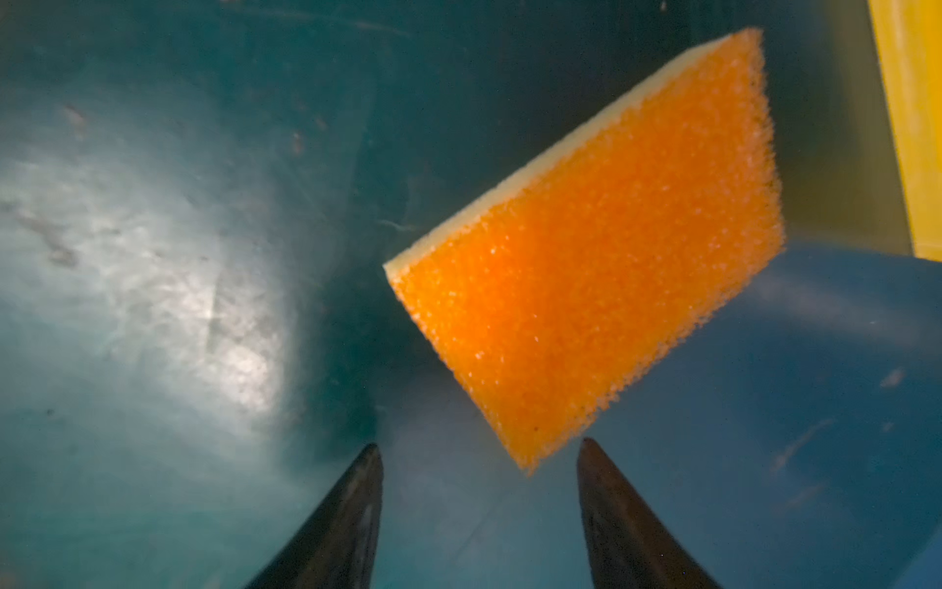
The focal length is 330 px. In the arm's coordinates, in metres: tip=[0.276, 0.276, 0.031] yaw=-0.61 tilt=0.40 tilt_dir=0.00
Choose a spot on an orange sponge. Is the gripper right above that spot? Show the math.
Orange sponge: pixel (551, 291)
Spot straight below the gripper: (453, 418)
Offset right in the picture: about 0.022 m
Offset up in the picture: about 0.046 m
Picture right, in the arm's axes = (cos(yaw), sin(yaw)) = (cos(-0.61), sin(-0.61)) = (0.820, -0.573)
Picture up, in the arm's axes = (-sin(yaw), cos(yaw)) = (0.573, 0.820)
Move = offset right * picture right + offset up * picture up = 0.022 * (0.820, -0.573) + 0.046 * (0.573, 0.820) = (0.044, 0.025) m
New position = tip + move = (0.276, 0.276) + (0.044, 0.025) = (0.320, 0.301) m
Length of the move = sqrt(0.044^2 + 0.025^2) = 0.051 m
Lined up (within 0.02 m)? 0.051 >= 0.02, so no
